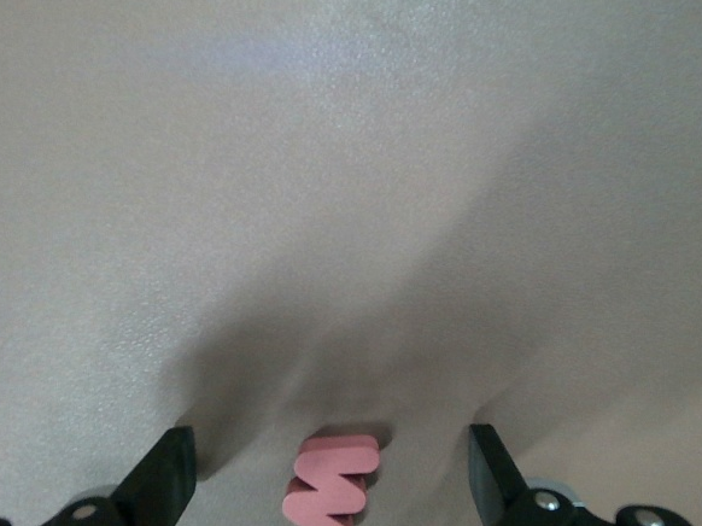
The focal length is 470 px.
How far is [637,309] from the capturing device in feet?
0.457

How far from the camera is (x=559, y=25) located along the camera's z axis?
0.128m

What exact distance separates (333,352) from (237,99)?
0.259 feet

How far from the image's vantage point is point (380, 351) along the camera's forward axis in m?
0.142

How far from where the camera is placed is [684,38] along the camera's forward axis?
0.128m

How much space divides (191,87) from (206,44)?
0.013m

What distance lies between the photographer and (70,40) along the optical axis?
0.429 ft

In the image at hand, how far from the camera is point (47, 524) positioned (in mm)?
103

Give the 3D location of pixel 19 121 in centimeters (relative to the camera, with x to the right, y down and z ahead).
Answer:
(-9.4, -4.0, 13.4)

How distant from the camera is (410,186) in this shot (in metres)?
0.135

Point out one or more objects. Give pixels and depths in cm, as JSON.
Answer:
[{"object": "pink letter", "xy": [333, 489], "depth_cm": 14.2}]

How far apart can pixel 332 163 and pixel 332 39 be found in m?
0.034

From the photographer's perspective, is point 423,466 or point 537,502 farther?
point 423,466

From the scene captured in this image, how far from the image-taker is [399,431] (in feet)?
0.479

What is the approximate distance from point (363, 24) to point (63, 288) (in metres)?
0.117

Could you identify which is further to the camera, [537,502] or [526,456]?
[526,456]

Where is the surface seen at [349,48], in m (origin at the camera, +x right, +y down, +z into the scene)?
(0.000, -0.060, 0.130)
